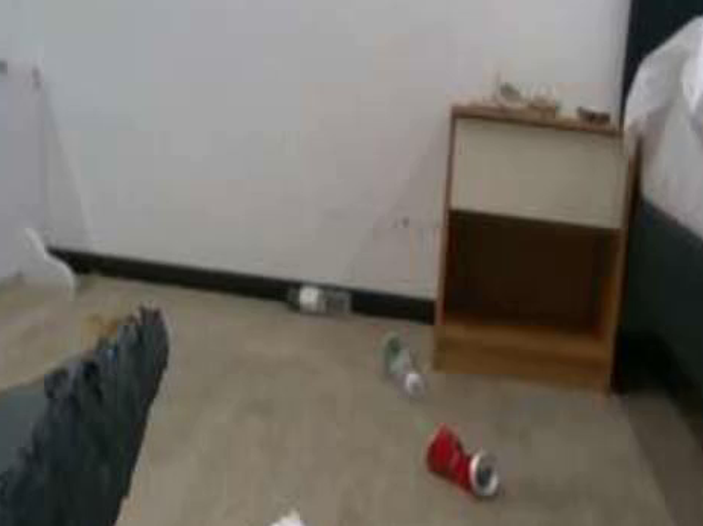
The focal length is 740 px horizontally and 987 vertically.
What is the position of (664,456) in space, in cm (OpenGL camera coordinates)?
(57.9, -26.8, -130.2)

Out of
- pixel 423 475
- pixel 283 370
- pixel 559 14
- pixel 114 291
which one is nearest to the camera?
pixel 423 475

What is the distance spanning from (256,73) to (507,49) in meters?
0.64

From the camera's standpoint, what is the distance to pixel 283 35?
1.92 meters

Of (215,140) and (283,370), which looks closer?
(283,370)

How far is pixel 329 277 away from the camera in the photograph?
195.8cm

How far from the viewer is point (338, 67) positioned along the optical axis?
1900 millimetres

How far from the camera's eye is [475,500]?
3.680 feet

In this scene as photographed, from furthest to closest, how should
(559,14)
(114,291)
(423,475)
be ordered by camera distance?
1. (114,291)
2. (559,14)
3. (423,475)

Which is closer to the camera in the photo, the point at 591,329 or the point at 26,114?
the point at 591,329

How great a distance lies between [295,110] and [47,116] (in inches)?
26.44

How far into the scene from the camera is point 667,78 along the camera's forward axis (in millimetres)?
1325

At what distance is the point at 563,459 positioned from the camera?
1268 mm

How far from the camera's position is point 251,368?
1.54m

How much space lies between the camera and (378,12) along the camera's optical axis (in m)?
1.87

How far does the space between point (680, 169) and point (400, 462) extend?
0.61m

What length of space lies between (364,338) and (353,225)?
10.64 inches

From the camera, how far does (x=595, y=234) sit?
1.68 meters

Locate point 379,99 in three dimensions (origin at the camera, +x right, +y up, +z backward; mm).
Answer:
(75, 308, -1889)

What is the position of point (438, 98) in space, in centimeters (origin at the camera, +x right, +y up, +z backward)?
(22.3, 30.9, -186.3)

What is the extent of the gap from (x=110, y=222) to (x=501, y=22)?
3.609 ft

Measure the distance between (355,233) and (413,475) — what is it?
0.82 metres

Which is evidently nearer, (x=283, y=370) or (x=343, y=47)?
(x=283, y=370)
